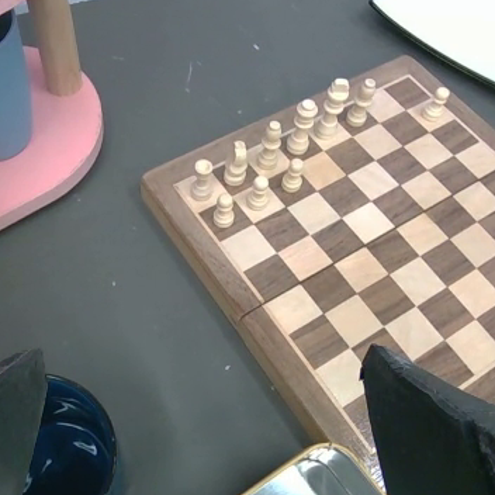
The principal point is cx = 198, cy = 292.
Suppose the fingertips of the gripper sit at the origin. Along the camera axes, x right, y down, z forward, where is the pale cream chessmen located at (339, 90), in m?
(0.107, -0.173, 0.269)

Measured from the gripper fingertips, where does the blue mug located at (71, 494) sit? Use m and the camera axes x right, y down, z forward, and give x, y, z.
(-0.081, 0.109, 0.196)

